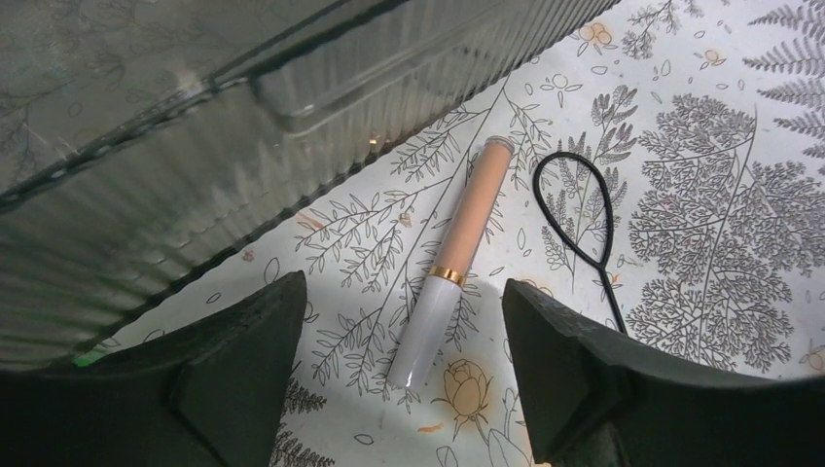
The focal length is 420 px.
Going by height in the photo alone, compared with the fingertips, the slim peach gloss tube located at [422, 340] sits lower.
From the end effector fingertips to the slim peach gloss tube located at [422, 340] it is 0.7 in.
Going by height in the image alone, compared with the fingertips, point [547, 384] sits lower.
